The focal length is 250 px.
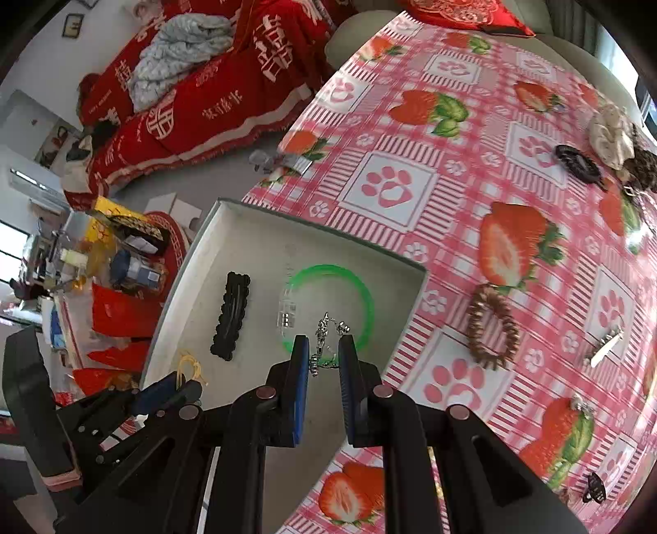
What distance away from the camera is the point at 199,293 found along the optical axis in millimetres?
252

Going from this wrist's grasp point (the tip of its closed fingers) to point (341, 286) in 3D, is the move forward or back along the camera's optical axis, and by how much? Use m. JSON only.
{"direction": "forward", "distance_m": 0.065}

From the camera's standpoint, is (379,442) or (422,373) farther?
(422,373)

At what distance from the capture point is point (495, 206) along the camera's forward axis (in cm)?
17.0

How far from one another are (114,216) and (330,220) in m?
0.561

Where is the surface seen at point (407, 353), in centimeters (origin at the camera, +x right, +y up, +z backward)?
(6.3, -5.4, -17.2)

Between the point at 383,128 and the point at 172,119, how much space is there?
114.6 cm

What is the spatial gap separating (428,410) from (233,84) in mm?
1065

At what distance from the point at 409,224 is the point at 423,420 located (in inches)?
6.40

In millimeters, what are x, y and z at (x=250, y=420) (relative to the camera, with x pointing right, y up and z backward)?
(-20, -39, -61)

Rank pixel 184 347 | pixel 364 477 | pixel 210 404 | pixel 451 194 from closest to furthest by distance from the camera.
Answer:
pixel 364 477 → pixel 451 194 → pixel 210 404 → pixel 184 347

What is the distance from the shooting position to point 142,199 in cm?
137.6

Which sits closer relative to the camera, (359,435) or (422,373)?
(359,435)

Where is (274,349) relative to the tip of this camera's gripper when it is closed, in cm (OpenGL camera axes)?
(-4.1, -2.1, -7.4)

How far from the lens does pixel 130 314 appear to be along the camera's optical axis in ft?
1.433

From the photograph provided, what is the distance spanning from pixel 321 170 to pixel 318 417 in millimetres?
230

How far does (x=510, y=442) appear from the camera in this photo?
0.399 ft

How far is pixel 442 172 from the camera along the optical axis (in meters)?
0.194

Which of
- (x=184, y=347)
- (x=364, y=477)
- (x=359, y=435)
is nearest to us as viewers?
(x=359, y=435)

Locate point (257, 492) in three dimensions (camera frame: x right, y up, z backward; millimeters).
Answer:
(-14, -46, -39)

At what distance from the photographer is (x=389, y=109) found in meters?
0.231

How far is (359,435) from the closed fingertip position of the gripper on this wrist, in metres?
0.068

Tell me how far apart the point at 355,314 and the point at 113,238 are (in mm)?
768

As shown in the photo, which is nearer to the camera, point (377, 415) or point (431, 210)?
point (377, 415)

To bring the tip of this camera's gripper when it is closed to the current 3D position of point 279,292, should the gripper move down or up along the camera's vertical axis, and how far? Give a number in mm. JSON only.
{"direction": "up", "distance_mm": 26}

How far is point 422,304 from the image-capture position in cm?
17.8

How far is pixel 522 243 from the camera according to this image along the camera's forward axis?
0.156 meters
